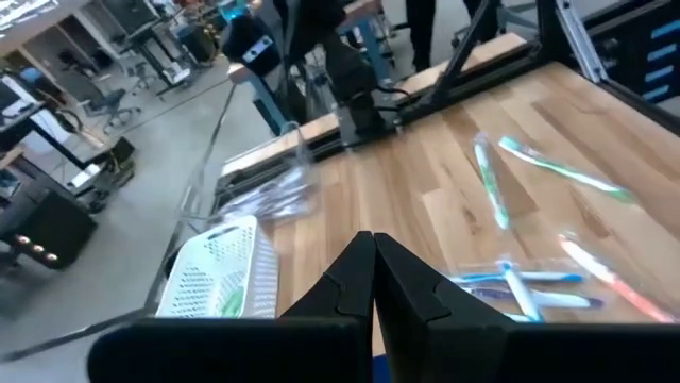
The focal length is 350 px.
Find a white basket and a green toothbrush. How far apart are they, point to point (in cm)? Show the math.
White basket: at (223, 281), depth ≈ 58.3 cm
Green toothbrush: at (508, 143), depth ≈ 52.2 cm
Difference in the image plane ≈ 50.7 cm
Depth difference = 58.3 − 52.2 = 6.1 cm
Distance = √(difference in the image plane² + depth difference²) = √(50.7² + 6.1²) = 51.1 cm
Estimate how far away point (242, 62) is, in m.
0.365
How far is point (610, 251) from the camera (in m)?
0.358
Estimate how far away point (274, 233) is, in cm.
62.5
